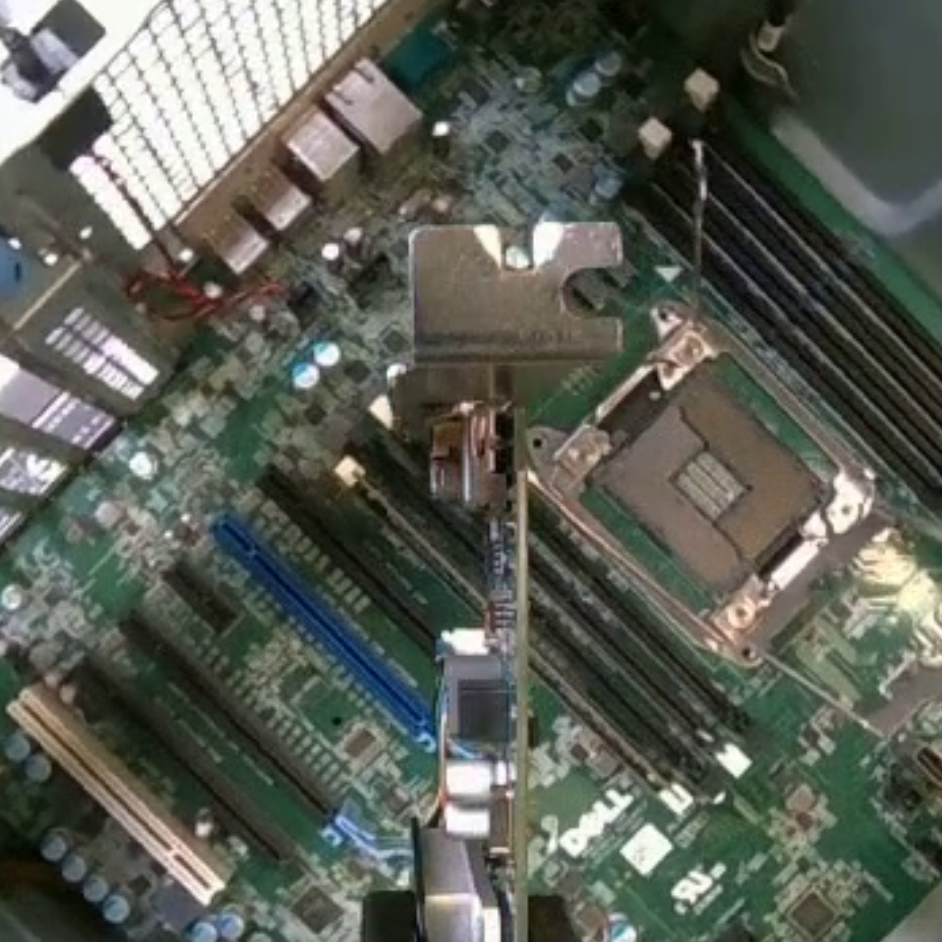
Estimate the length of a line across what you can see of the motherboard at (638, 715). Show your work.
True span ≈ 29.1 cm
Edge pixels: (192, 311), (882, 936)
Span in pixels = √((882 - 192)² + (936 - 311)²) = 931 px
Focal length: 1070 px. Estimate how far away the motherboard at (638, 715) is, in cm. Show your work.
Distance = focal length × true span / span in pixels = 1070 × 29.1 / 931 = 33.4 cm
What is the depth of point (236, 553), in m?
0.33
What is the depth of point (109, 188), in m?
0.25
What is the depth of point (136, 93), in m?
0.22
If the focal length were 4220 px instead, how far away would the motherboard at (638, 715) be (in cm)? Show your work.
Distance = focal length × true span / span in pixels = 4220 × 29.1 / 931 = 131.9 cm
